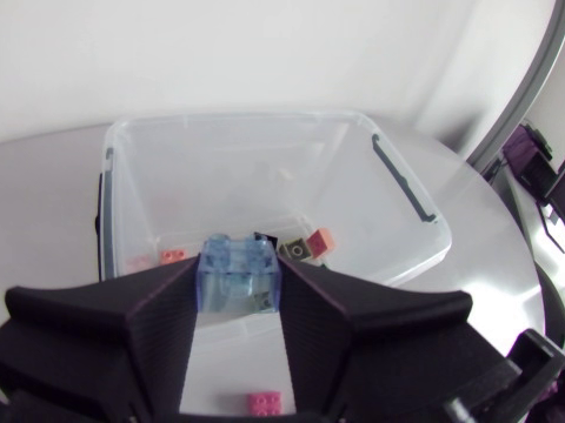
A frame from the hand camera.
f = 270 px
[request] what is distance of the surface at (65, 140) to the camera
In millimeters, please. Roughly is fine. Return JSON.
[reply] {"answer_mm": 354}
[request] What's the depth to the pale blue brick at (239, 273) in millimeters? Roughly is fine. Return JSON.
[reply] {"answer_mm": 98}
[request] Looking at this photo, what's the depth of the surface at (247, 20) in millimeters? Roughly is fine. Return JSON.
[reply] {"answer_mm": 367}
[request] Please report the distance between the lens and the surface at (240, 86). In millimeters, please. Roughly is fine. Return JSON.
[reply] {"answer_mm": 480}
